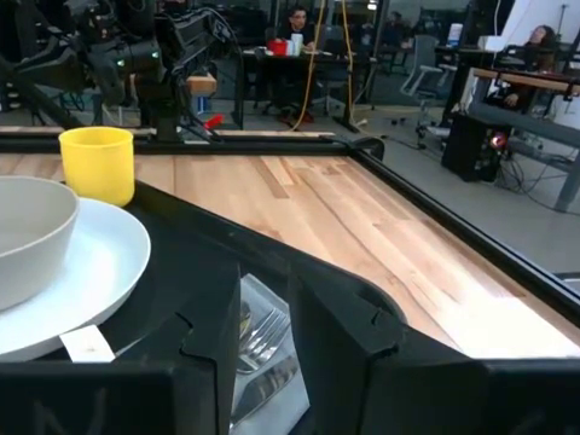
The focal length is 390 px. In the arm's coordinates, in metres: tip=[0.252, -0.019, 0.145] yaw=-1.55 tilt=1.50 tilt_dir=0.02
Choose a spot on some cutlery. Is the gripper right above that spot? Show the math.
Cutlery: pixel (261, 332)
Spot straight below the gripper: below the image
Offset right in the image ≈ 0.012 m
Offset up in the image ≈ 0.153 m
Image right, in the arm's axes = (cos(yaw), sin(yaw)) = (cos(-1.55), sin(-1.55)) = (0.021, -1.000)
Image up, in the arm's axes = (-sin(yaw), cos(yaw)) = (1.000, 0.021)
Move = offset right * image right + offset up * image up = 0.012 * (0.021, -1.000) + 0.153 * (1.000, 0.021) = (0.153, -0.009) m
Goal = tip + move = (0.252, -0.019) + (0.153, -0.009) = (0.405, -0.028) m
Distance to move = sqrt(0.153^2 + (-0.009)^2) = 0.153 m
Lined up (within 0.02 m)? 0.153 >= 0.02, so no
